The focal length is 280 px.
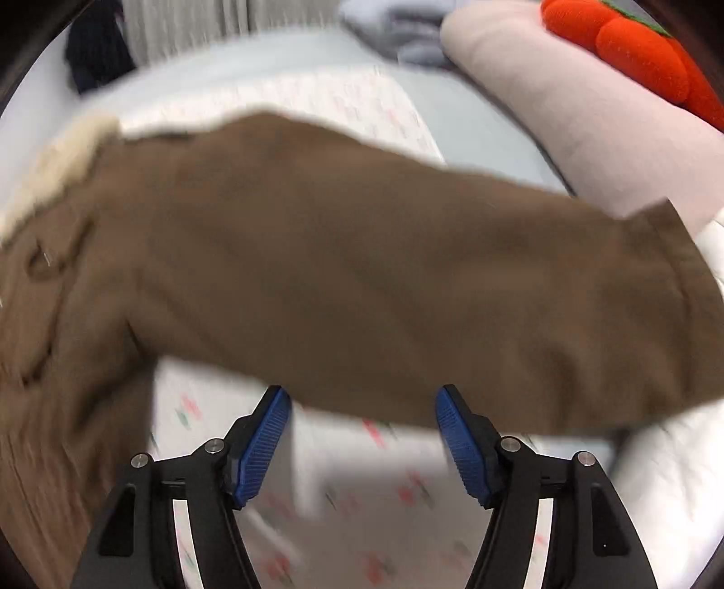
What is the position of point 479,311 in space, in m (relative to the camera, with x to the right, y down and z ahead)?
(0.057, -0.003, 0.127)

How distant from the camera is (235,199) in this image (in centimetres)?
13.4

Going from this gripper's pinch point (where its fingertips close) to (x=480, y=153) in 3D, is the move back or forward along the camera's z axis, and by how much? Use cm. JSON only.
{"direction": "forward", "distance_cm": 10.0}

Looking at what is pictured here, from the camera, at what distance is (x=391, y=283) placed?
0.127 meters

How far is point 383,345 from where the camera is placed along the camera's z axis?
0.402 ft

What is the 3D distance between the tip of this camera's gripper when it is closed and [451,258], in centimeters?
7.9

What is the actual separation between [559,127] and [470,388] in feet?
1.003

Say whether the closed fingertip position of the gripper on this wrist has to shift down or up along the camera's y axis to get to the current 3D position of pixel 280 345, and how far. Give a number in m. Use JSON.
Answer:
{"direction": "up", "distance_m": 0.024}

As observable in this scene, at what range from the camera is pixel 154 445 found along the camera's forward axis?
0.103 meters

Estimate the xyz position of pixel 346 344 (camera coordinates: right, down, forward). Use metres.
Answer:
(-0.007, 0.011, 0.122)

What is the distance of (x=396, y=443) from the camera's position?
12.4 cm

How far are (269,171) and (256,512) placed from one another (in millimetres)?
184

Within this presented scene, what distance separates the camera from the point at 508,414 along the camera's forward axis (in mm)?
120

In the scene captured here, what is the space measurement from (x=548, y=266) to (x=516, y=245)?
0.025 meters

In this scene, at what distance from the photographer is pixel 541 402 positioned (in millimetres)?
120

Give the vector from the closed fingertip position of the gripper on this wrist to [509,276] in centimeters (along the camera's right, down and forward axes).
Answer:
(7.6, -5.9, 0.3)

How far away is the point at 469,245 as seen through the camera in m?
0.132

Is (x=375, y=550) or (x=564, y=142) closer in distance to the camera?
(x=375, y=550)

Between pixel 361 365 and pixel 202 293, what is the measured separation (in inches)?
3.35

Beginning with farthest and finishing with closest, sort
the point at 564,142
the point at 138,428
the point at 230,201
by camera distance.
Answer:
the point at 564,142 > the point at 230,201 > the point at 138,428

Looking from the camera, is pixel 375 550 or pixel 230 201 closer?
pixel 375 550

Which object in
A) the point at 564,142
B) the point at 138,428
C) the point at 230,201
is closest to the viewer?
the point at 138,428

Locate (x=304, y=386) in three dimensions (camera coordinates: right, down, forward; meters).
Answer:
(-0.026, 0.031, 0.122)

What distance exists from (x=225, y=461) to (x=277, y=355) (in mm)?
59

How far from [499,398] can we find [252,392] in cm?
11.9

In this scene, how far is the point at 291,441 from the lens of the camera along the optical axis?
121mm

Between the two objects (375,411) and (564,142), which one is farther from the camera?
(564,142)
